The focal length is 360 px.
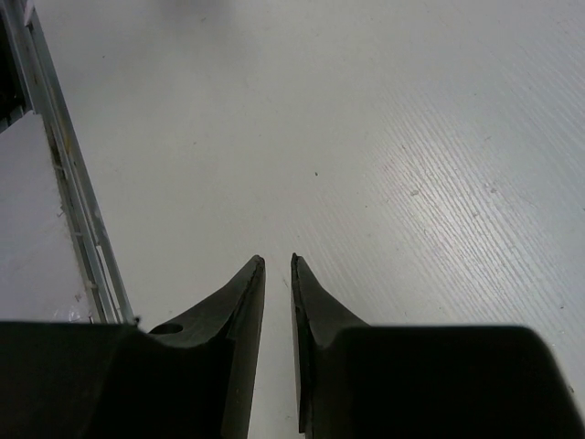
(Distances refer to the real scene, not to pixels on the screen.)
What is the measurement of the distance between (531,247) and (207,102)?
31.5cm

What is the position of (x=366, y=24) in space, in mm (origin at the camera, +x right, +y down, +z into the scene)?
(68, -183, 324)

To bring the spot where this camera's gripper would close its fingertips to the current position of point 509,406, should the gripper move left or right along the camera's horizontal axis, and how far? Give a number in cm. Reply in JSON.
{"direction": "right", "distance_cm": 2.5}

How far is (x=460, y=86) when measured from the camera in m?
0.287

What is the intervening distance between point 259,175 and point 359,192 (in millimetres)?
95

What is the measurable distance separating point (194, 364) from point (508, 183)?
28.0 centimetres

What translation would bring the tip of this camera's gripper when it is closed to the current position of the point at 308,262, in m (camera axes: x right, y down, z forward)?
(0.020, 0.015, 0.153)

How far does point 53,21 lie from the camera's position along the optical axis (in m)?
0.481

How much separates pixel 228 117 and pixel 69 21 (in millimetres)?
306

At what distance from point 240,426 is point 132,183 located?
0.348 meters

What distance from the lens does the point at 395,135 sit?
29.7cm

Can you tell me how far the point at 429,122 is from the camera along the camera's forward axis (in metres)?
0.290

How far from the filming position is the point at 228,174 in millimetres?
344

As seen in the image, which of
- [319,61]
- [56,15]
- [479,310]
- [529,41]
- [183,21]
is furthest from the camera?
[56,15]

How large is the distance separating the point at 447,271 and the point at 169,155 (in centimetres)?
28.7

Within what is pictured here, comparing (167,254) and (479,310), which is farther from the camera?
(167,254)

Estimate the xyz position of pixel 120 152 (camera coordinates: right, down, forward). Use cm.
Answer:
(-19.3, -8.1, 39.8)

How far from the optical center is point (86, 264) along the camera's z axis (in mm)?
384

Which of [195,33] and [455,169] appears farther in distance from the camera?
[195,33]

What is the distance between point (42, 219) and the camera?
41.4 centimetres

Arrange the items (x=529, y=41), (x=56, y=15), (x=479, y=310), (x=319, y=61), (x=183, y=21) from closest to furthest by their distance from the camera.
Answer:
1. (x=479, y=310)
2. (x=529, y=41)
3. (x=319, y=61)
4. (x=183, y=21)
5. (x=56, y=15)

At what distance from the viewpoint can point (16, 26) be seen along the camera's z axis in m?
0.511

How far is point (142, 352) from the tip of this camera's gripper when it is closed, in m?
0.112

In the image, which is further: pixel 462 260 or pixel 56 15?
pixel 56 15

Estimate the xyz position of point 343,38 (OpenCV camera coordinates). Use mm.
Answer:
(47, -172, 329)

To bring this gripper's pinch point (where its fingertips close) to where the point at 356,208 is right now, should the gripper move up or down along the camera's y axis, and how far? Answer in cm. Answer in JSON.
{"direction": "up", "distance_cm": 3.1}

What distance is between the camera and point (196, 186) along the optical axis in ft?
1.163
